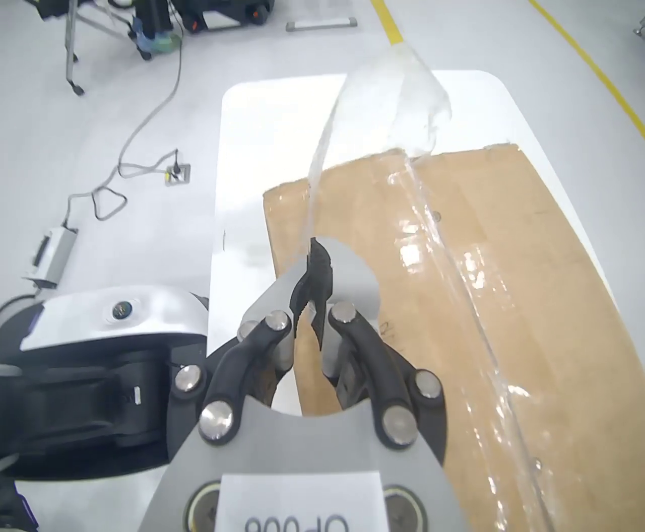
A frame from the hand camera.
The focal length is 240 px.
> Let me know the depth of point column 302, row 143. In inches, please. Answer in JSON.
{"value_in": 16.7}
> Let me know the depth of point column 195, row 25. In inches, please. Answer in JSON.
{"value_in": 57.7}
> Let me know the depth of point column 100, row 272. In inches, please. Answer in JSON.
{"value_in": 39.6}
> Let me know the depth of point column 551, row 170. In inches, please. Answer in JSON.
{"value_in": 15.3}
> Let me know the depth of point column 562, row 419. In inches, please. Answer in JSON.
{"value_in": 5.3}
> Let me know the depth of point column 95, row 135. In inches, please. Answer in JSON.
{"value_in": 49.5}
